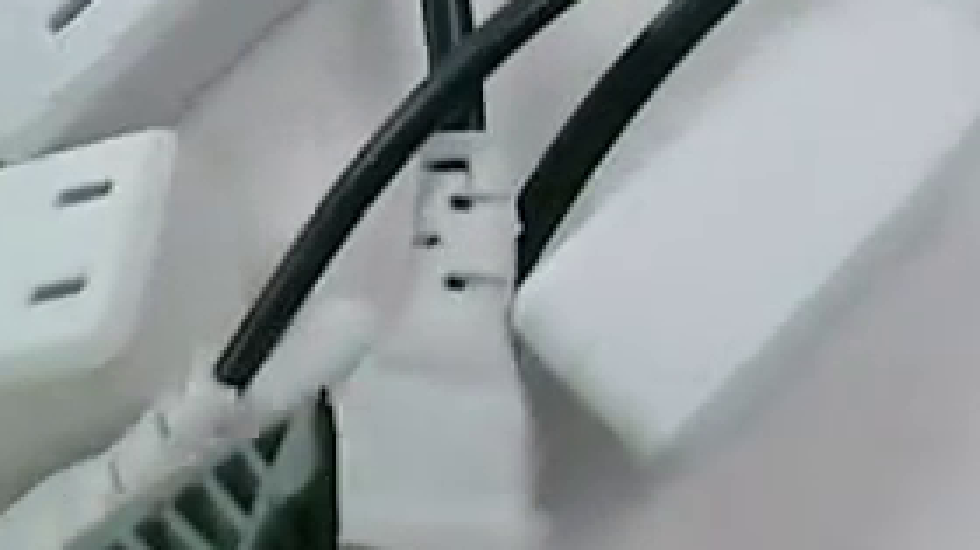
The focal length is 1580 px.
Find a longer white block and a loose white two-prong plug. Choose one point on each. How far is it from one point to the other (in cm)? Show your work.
Longer white block: at (757, 211), depth ≈ 14.4 cm
Loose white two-prong plug: at (449, 422), depth ≈ 14.8 cm
Gap across the image ≈ 3.4 cm
Depth gap = 14.8 − 14.4 = 0.4 cm
Total distance = √(gap across the image² + depth gap²) = √(3.4² + 0.4²) = 3.4 cm
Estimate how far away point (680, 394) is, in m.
0.142
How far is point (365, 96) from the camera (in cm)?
18.4
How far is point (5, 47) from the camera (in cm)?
17.7
